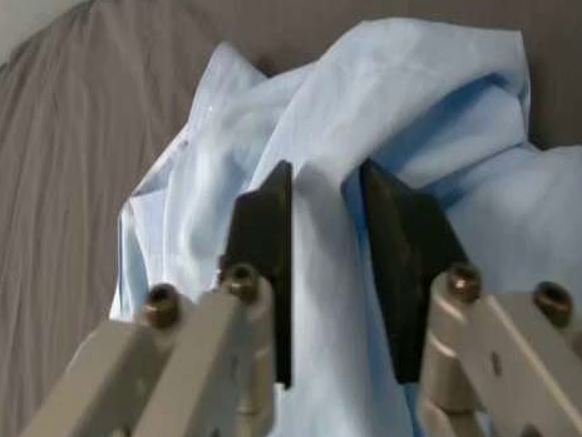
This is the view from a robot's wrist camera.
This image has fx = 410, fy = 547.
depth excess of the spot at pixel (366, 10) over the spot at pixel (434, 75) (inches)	5.0
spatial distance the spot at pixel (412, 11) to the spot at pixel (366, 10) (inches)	1.4
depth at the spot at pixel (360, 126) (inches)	6.2
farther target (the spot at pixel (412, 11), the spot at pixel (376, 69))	spot at pixel (412, 11)
